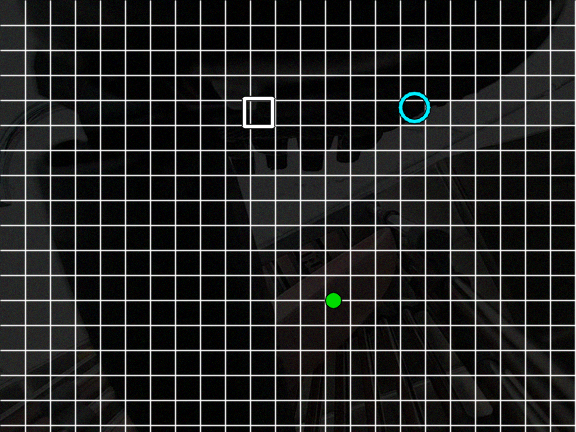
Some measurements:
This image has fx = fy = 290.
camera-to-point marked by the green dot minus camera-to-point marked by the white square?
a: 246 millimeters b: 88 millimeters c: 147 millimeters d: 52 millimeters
d
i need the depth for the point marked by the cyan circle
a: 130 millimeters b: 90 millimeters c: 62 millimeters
c
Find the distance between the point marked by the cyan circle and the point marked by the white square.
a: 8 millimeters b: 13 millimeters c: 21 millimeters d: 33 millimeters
d
